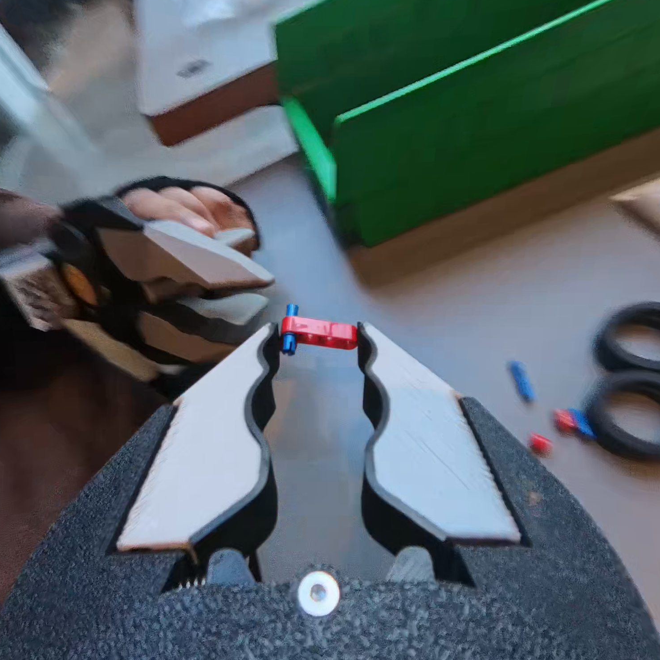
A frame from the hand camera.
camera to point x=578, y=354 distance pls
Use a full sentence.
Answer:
From the lens, point x=578, y=354 is about 0.202 m away.
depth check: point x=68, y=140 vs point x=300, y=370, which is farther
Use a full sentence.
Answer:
Comparing point x=68, y=140 with point x=300, y=370, the object at greater depth is point x=68, y=140.
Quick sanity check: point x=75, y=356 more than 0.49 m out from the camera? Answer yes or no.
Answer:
No
